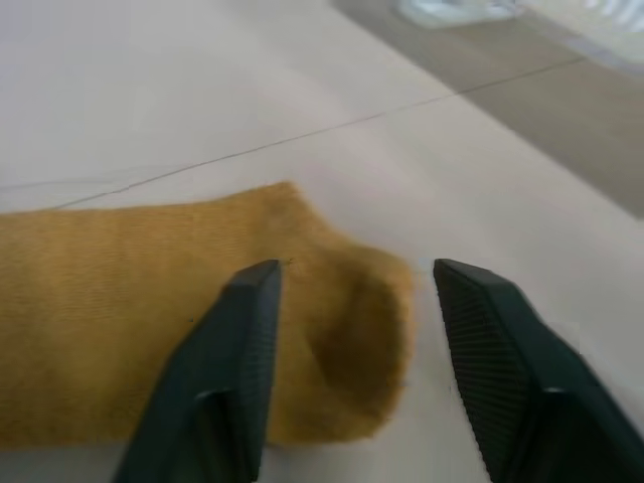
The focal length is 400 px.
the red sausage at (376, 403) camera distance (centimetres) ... Red sausage not visible.
measured depth of point (67, 288) (centimetres) ... 11.3
point (370, 340) camera depth (centimetres) ... 10.0
